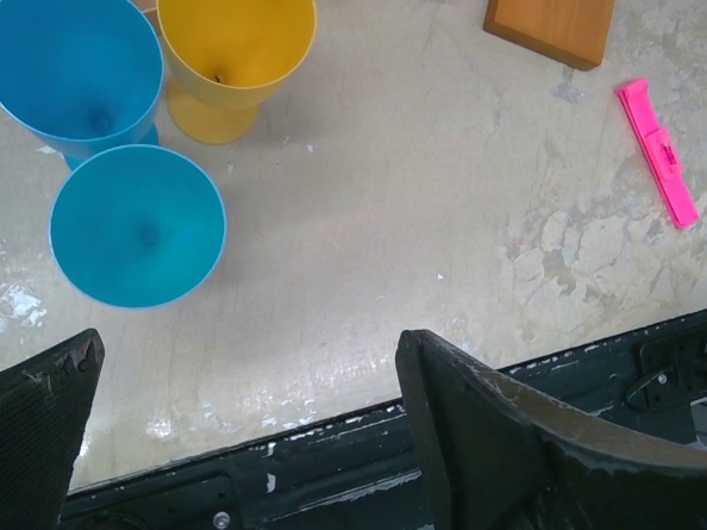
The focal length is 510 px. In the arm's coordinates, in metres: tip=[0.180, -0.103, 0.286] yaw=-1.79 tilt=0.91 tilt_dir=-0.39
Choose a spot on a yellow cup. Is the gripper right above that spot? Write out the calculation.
Yellow cup: at (236, 8)
Where the gripper would land: (203, 301)
Gap right in the picture ≈ 0.010 m
Gap up in the picture ≈ 0.188 m
Picture right, in the arm's axes = (cos(yaw), sin(yaw)) = (cos(-1.79), sin(-1.79)) = (-0.217, -0.976)
Picture up, in the arm's axes = (-sin(yaw), cos(yaw)) = (0.976, -0.217)
Move = gap right × picture right + gap up × picture up = 0.010 × (-0.217, -0.976) + 0.188 × (0.976, -0.217) = (0.181, -0.051) m
Goal = tip + move = (0.180, -0.103) + (0.181, -0.051) = (0.361, -0.154) m
Distance to move = √(0.181² + (-0.051)²) = 0.188 m
Lined up (within 0.02 m)? 0.188 ≥ 0.02, so no
